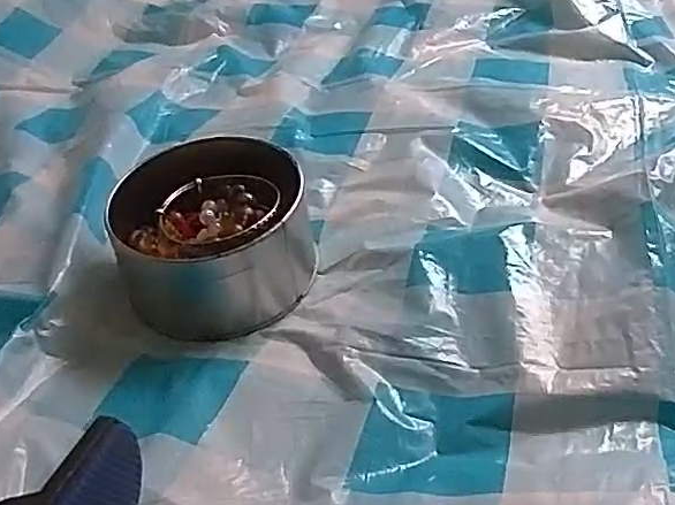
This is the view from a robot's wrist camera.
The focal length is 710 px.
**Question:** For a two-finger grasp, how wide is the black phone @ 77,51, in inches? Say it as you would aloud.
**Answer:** Not in this picture

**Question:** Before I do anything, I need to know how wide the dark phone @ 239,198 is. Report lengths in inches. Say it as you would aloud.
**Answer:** Not in the image

**Question:** Can the hand, opened 1.7 inches, get around the round metal tin @ 213,262? (yes/no)
**Answer:** No

